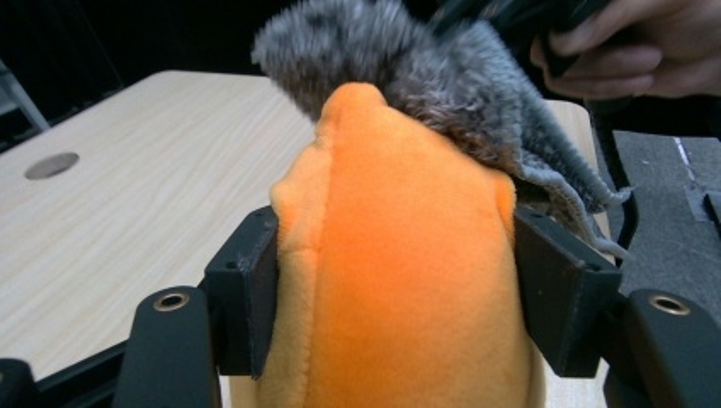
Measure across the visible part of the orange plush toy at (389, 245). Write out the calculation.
Physical size ≈ 5.7 cm
Edges: (279, 245), (512, 245)
Size in pixels = 512 - 279 = 233 px
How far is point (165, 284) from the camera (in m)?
0.25
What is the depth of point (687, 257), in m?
1.00
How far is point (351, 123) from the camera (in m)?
0.10
